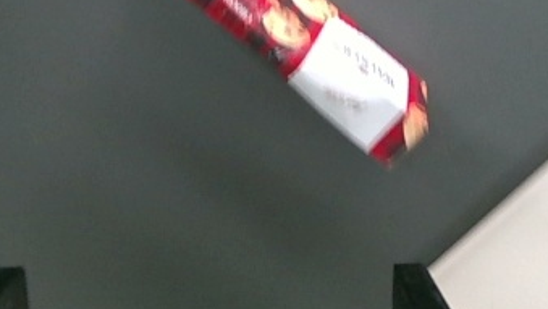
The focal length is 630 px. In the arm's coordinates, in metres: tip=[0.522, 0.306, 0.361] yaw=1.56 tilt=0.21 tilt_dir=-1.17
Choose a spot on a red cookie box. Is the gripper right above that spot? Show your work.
Red cookie box: at (277, 20)
Spot straight below the gripper: (309, 45)
Error right in the image ≈ -0.021 m
Error up in the image ≈ 0.016 m
Image right, in the arm's axes = (cos(yaw), sin(yaw)) = (cos(1.56), sin(1.56)) = (0.011, 1.000)
Image up, in the arm's axes = (-sin(yaw), cos(yaw)) = (-1.000, 0.011)
Move = error right × image right + error up × image up = -0.021 × (0.011, 1.000) + 0.016 × (-1.000, 0.011) = (-0.016, -0.021) m
Goal = tip + move = (0.522, 0.306) + (-0.016, -0.021) = (0.506, 0.285) m
Distance to move = √((-0.016)² + (-0.021)²) = 0.026 m
Lined up (within 0.02 m)? 0.026 ≥ 0.02, so no
